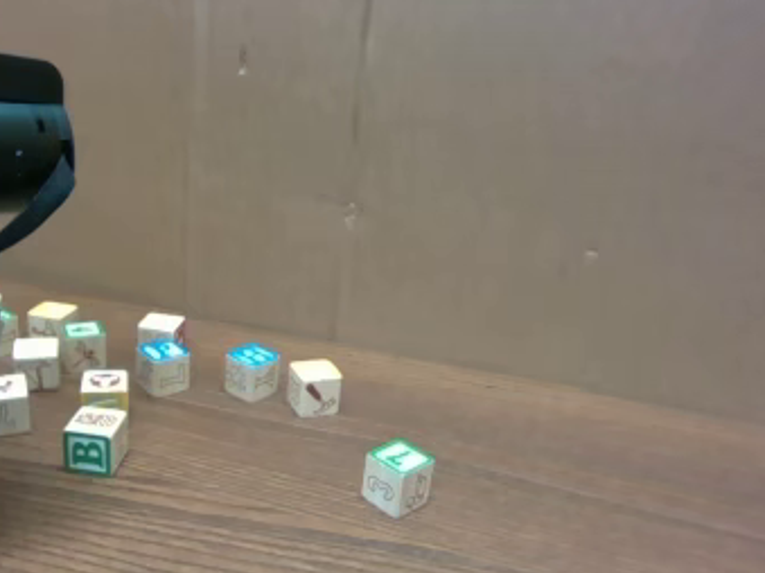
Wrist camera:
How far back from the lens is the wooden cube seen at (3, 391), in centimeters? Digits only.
47.2

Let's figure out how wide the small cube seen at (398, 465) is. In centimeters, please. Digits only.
3.9

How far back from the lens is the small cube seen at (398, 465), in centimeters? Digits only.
41.8

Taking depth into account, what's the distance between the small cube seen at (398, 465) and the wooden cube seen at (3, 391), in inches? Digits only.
10.0

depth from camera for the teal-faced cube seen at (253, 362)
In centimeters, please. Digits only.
53.3

